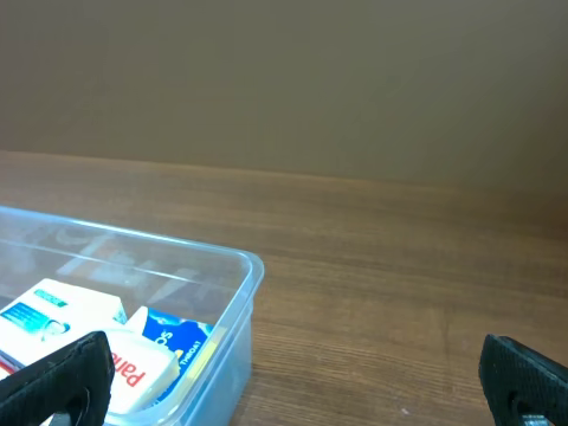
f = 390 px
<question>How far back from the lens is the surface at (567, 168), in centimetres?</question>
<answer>approx. 53.6 centimetres</answer>
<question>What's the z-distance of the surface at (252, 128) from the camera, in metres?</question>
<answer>approx. 0.612 metres</answer>
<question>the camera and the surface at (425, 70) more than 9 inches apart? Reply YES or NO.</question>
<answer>YES</answer>
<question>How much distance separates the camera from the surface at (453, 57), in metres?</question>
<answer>approx. 0.497 metres</answer>
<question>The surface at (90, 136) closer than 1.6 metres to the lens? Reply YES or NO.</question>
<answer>YES</answer>
